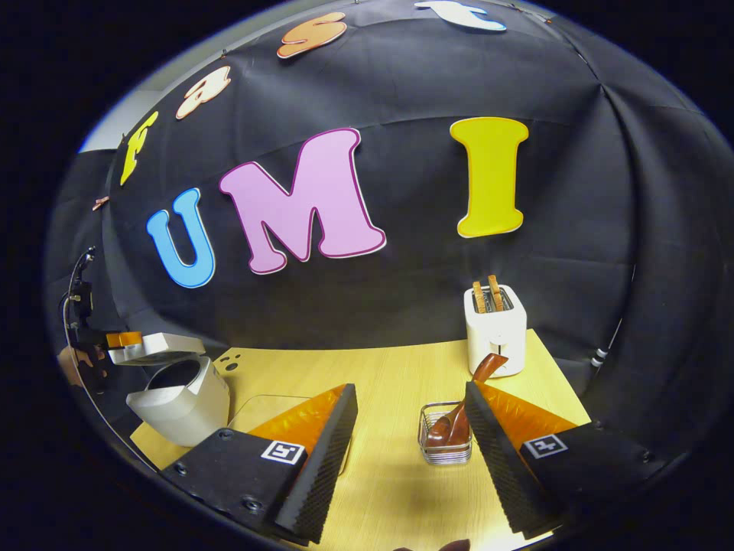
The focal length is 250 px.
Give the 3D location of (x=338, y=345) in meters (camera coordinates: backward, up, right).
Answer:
(-0.721, -0.241, -0.092)

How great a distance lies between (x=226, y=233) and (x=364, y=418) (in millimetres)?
578

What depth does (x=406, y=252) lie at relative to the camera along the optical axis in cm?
53.9

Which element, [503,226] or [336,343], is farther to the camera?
[336,343]

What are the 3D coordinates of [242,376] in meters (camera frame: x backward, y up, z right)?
(-0.662, -0.359, -0.416)

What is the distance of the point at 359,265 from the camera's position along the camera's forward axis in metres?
0.560

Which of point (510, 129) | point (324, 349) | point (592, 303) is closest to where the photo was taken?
point (510, 129)

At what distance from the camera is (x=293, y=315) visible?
0.676 m

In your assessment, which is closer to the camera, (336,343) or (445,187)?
(445,187)

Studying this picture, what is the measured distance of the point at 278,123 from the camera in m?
0.413

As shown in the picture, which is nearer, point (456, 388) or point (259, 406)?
point (456, 388)

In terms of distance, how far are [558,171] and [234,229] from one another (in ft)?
2.564

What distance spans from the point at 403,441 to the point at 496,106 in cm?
76.8

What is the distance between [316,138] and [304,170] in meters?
0.079

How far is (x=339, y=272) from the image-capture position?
0.573 meters

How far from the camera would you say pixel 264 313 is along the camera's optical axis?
68.5cm

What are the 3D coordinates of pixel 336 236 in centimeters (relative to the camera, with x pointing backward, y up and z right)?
(-51.4, 9.3, -6.5)

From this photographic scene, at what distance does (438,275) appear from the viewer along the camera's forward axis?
0.564m

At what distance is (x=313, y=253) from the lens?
542 mm

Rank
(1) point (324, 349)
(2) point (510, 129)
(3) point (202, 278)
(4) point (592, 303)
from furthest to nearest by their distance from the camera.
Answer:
(1) point (324, 349)
(3) point (202, 278)
(4) point (592, 303)
(2) point (510, 129)

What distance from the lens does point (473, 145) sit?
1.284 ft

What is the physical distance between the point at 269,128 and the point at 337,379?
0.706m

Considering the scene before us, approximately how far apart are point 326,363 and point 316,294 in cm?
24.3
